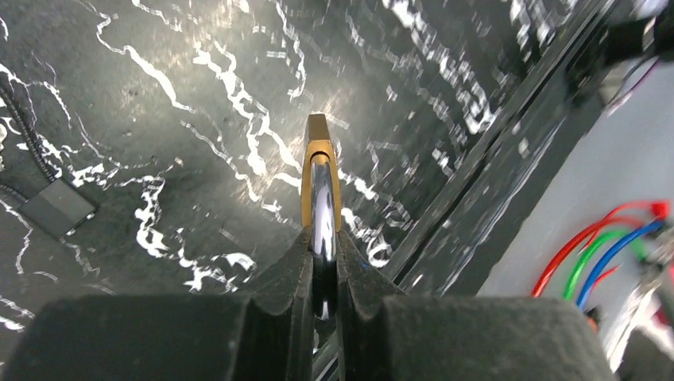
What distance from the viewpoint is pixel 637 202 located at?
0.64m

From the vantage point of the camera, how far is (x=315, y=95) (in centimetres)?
32.2

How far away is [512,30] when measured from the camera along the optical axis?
1.415 ft

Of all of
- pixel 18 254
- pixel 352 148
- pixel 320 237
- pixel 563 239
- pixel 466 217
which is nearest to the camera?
pixel 320 237

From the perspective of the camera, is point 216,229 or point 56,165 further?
point 216,229

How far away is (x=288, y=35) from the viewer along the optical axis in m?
0.30

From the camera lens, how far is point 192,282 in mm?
294

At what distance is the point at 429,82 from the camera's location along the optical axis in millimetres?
382

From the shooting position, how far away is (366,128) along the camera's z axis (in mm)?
352

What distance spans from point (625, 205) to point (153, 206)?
29.99 inches

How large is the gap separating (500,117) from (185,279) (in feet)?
1.35

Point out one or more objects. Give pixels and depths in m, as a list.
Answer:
- silver shackle (321, 210): 0.130 m

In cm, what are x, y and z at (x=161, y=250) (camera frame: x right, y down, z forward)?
(-13.8, 4.6, 27.9)

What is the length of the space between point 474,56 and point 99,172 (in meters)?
0.41

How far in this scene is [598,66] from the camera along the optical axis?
19.96 inches

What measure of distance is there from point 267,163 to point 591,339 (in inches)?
11.53

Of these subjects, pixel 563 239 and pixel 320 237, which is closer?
pixel 320 237

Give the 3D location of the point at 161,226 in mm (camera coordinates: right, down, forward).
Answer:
(-137, 27, 277)
